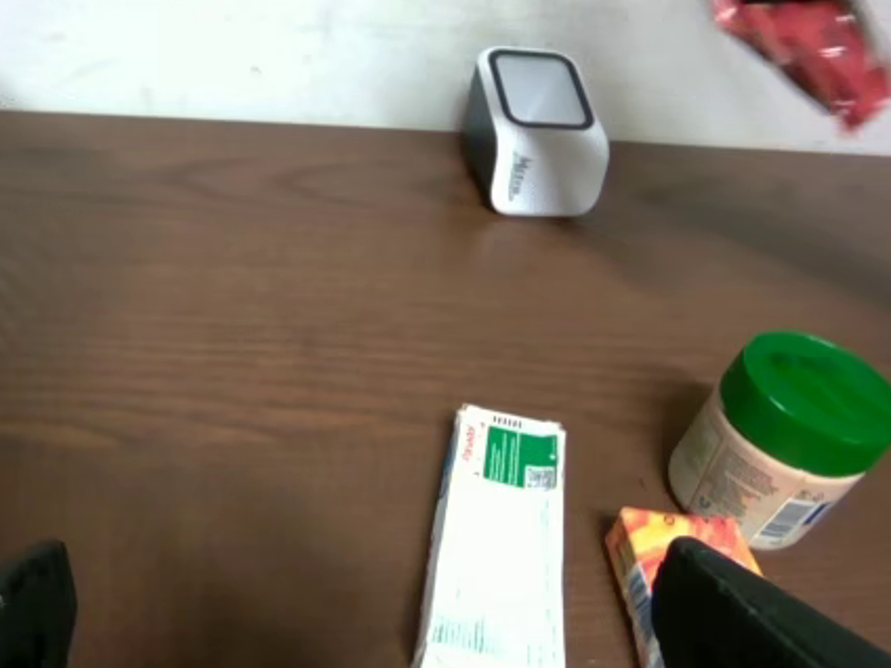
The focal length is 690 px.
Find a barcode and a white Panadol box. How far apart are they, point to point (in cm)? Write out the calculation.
Barcode: pixel (795, 509), depth ≈ 28.8 cm
White Panadol box: pixel (492, 622), depth ≈ 25.5 cm
Difference in the image plane ≈ 13.9 cm
Depth difference = 28.8 - 25.5 = 3.3 cm
Straight-line distance = sqrt(difference in the image plane^2 + depth difference^2) = sqrt(13.9^2 + 3.3^2) = 14.3 cm
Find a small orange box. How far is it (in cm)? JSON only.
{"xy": [646, 530], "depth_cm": 28.7}
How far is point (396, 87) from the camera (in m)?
0.596
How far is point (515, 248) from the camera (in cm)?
49.2
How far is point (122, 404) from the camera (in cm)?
34.5
